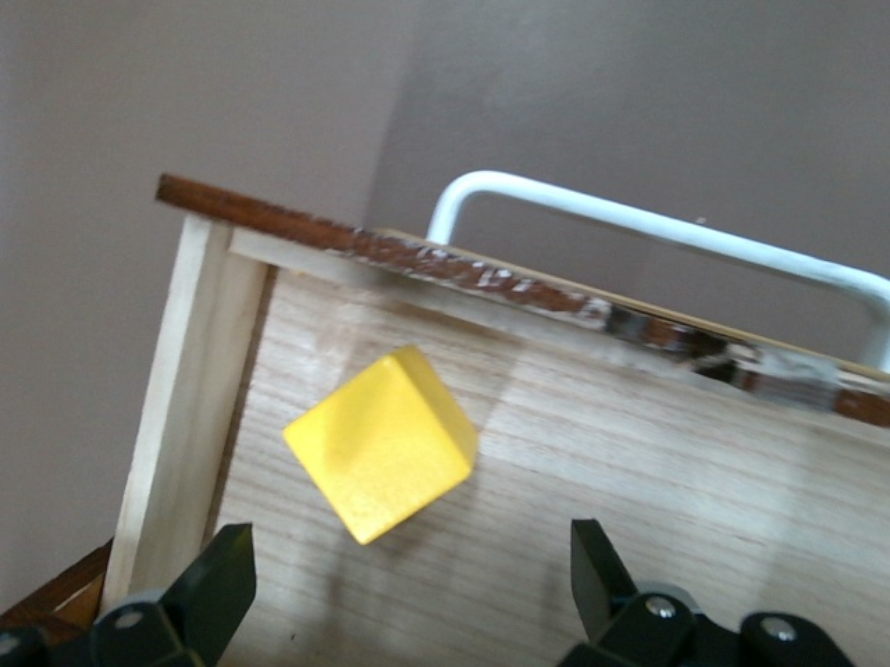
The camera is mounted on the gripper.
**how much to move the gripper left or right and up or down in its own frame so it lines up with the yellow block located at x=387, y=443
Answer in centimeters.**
0.9 left, 2.2 up

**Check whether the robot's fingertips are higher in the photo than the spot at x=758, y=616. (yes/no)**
yes

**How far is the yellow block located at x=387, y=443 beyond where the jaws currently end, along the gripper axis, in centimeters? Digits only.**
1.6

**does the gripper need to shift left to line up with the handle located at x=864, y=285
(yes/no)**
no

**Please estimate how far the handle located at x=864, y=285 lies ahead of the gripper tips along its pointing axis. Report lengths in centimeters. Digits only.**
2.0

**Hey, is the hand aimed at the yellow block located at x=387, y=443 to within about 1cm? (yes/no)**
no

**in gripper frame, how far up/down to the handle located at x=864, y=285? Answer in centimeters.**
7.4 up

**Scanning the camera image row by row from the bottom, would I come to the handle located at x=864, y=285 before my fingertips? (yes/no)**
no

